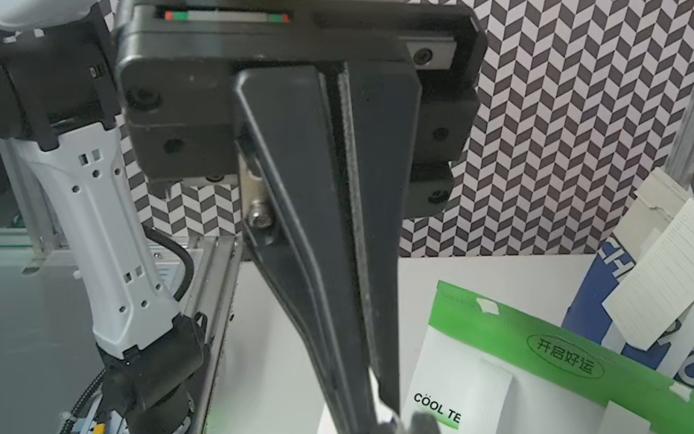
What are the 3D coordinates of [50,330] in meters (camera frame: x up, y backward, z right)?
(-0.135, -0.693, -0.391)

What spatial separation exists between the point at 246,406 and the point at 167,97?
0.557m

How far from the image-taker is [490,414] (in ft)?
1.148

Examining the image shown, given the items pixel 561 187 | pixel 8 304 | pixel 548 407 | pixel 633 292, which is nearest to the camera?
pixel 548 407

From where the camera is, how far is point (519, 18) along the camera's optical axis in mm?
657

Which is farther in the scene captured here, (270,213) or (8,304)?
(8,304)

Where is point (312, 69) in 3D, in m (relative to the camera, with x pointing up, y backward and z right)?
(0.034, -0.119, -0.008)

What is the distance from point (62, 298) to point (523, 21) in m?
0.743

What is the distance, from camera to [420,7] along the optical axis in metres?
0.143

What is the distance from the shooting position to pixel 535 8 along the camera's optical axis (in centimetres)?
65.0

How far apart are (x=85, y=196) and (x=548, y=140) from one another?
25.24 inches

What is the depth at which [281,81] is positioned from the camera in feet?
0.383

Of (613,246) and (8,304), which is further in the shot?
(8,304)

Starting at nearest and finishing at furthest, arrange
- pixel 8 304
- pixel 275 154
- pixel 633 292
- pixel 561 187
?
pixel 275 154
pixel 633 292
pixel 8 304
pixel 561 187

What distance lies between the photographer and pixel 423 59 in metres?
0.150

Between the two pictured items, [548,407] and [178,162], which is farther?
[548,407]

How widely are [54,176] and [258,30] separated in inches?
14.03

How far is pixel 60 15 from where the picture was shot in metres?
0.348

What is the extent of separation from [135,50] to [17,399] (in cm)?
64.3

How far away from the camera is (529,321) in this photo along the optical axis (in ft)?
1.127

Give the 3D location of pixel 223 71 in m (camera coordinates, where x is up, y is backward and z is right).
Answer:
(0.033, -0.120, -0.030)

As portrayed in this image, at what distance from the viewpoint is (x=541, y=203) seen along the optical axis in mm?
829

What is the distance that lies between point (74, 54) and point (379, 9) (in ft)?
1.127
